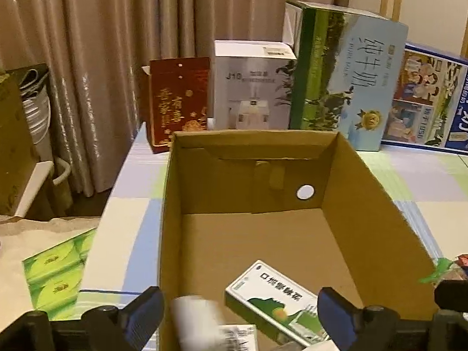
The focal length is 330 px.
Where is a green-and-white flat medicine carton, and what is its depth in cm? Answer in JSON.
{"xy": [272, 299], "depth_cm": 32.3}
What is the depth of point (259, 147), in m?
0.40
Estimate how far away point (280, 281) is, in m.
0.34
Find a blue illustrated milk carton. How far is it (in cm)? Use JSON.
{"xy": [443, 102], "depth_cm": 59.1}
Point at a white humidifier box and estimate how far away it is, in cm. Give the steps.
Location: (251, 84)
Edge pixels: (208, 84), (291, 87)
Apparent size = sqrt((291 - 208)^2 + (87 - 84)^2) = 83 px
Real size: about 14.2 cm
Depth = focal length * real size / apparent size = 330 * 14.2 / 83 = 56.5 cm
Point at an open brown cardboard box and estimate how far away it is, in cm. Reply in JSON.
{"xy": [382, 216], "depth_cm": 31.3}
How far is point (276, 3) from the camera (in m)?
1.20
